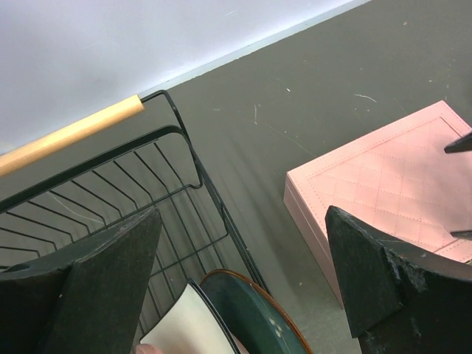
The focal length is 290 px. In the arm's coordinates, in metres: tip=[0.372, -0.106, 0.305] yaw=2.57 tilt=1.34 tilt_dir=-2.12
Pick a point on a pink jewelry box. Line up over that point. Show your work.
Pink jewelry box: at (394, 177)
Spot straight below the gripper: (263, 281)
Gap right in the image ≈ 0.160 m
Gap up in the image ≈ 0.103 m
Image right, in the arm's axes = (cos(yaw), sin(yaw)) = (cos(2.57), sin(2.57)) = (-0.841, 0.541)
Image up, in the arm's axes = (-sin(yaw), cos(yaw)) = (-0.541, -0.841)
Move = gap right × image right + gap up × image up = 0.160 × (-0.841, 0.541) + 0.103 × (-0.541, -0.841) = (-0.190, 0.000) m
Target = tip + move = (0.372, -0.106) + (-0.190, 0.000) = (0.182, -0.106) m
Length of the move = √((-0.190)² + 0.000²) = 0.190 m
Lined up before moving (within 0.02 m)? 0.190 ≥ 0.02, so no
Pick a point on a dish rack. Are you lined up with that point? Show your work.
Dish rack: at (77, 208)
Spot straight below the gripper: (263, 281)
Gap right in the image ≈ -0.299 m
Gap up in the image ≈ 0.112 m
Image right, in the arm's axes = (cos(yaw), sin(yaw)) = (cos(2.57), sin(2.57)) = (-0.841, 0.541)
Image up, in the arm's axes = (-sin(yaw), cos(yaw)) = (-0.541, -0.841)
Move = gap right × image right + gap up × image up = -0.299 × (-0.841, 0.541) + 0.112 × (-0.541, -0.841) = (0.191, -0.256) m
Target = tip + move = (0.372, -0.106) + (0.191, -0.256) = (0.563, -0.362) m
Length of the move = √(0.191² + (-0.256)²) = 0.319 m
Lined up (within 0.02 m)? 0.319 ≥ 0.02, so no
